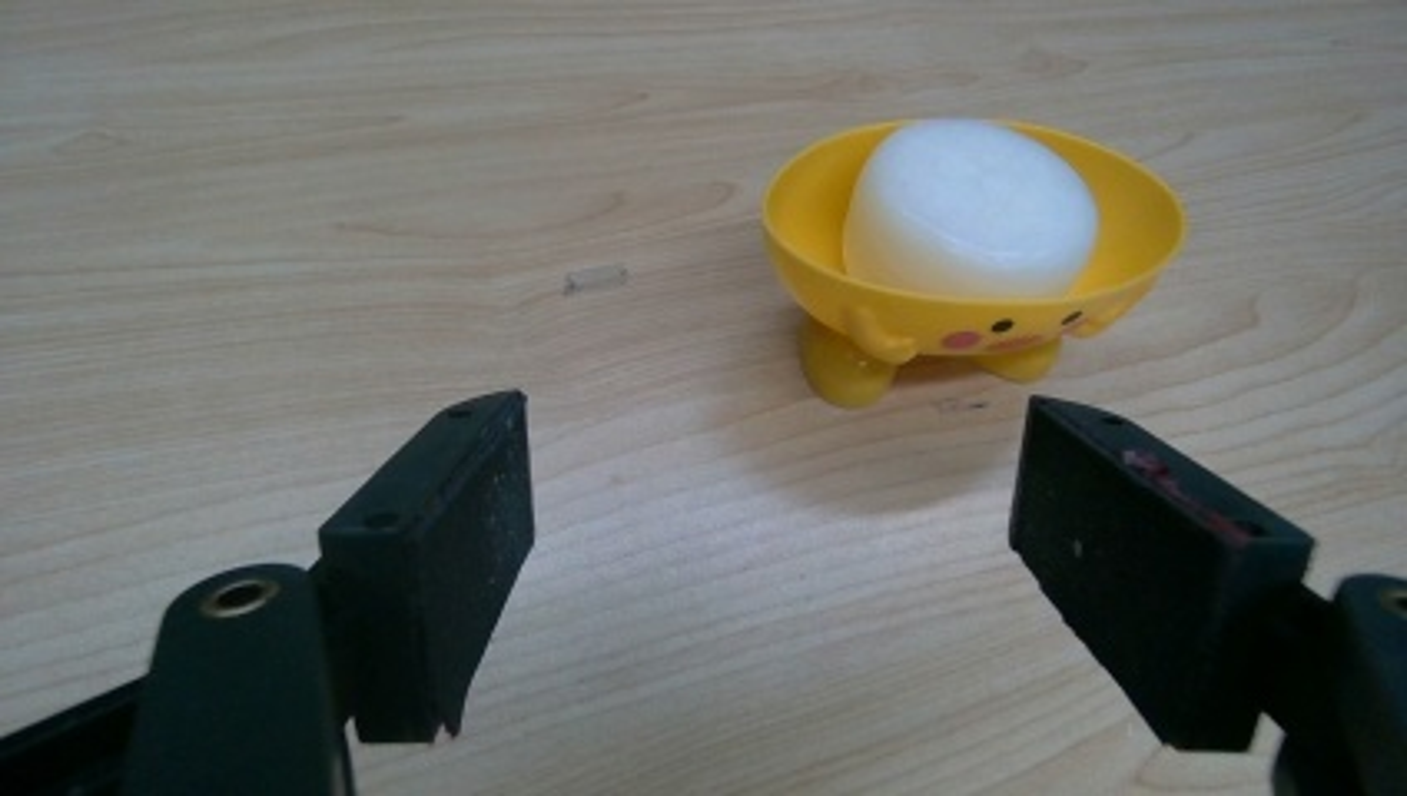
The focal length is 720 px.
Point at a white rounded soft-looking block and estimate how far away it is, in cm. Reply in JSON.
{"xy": [970, 207], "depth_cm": 18.4}
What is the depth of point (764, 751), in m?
0.165
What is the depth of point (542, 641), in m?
0.173
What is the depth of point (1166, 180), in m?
0.314
